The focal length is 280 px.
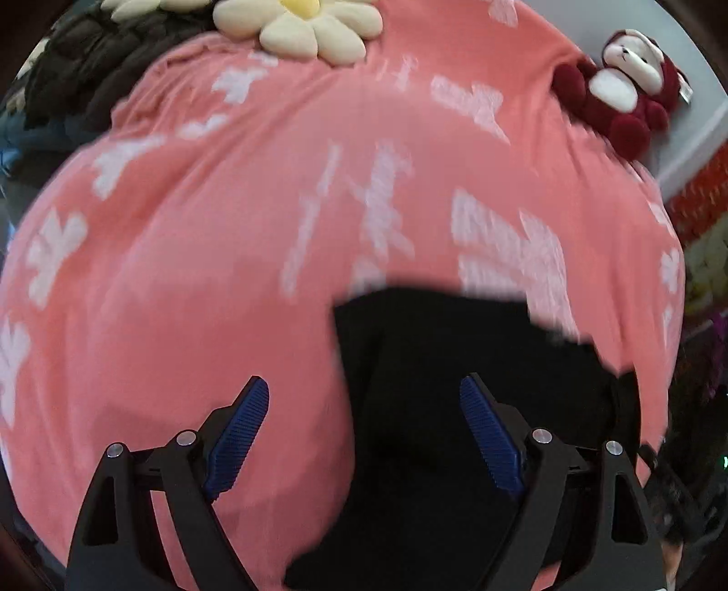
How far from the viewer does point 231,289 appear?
7.32 inches

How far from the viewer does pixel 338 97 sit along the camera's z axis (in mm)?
380

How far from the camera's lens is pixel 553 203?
0.467m

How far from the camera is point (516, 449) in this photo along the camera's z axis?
65mm

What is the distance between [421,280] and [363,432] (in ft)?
0.416

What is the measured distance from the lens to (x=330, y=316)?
193 mm

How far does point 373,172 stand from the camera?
0.276m

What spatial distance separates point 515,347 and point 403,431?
0.411 ft

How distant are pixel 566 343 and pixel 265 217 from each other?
32.1 centimetres

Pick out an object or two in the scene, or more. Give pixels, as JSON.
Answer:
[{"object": "black garment", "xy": [454, 387]}]

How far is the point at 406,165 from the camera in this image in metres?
0.299

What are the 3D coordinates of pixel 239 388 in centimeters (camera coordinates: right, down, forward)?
(-7.9, 5.2, 16.0)

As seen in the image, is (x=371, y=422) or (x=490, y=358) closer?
(x=371, y=422)

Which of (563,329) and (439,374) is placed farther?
(563,329)

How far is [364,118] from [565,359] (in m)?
0.400

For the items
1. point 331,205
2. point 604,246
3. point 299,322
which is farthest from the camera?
point 604,246

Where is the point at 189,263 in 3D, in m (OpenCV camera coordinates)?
(-0.137, -0.033, 0.189)

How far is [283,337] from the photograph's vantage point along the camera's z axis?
180 mm
